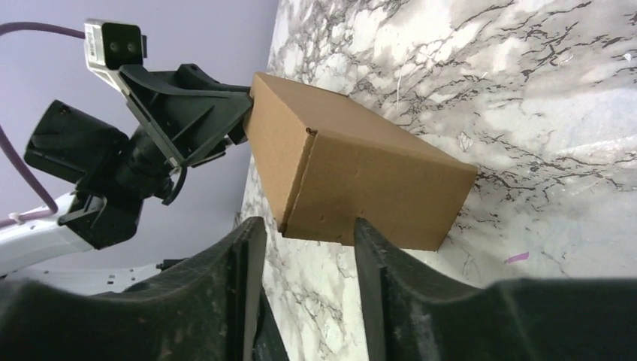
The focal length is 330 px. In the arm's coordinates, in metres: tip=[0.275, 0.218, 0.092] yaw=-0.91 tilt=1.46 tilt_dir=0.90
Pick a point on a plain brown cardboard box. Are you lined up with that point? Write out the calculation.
Plain brown cardboard box: at (345, 168)
Going straight down, the gripper lands at: (309, 223)
Gap right in the picture ≈ 0.025 m
Gap up in the picture ≈ 0.017 m
Picture right, in the arm's axes = (cos(yaw), sin(yaw)) = (cos(-0.91), sin(-0.91)) = (0.614, -0.790)
Picture up, in the arm's axes = (-sin(yaw), cos(yaw)) = (0.790, 0.614)
Move = gap right × picture right + gap up × picture up = 0.025 × (0.614, -0.790) + 0.017 × (0.790, 0.614) = (0.029, -0.009) m
New position = tip + move = (0.275, 0.218) + (0.029, -0.009) = (0.304, 0.209) m
Length of the move = √(0.029² + (-0.009)²) = 0.030 m
Lined up (within 0.02 m)? 0.030 ≥ 0.02, so no
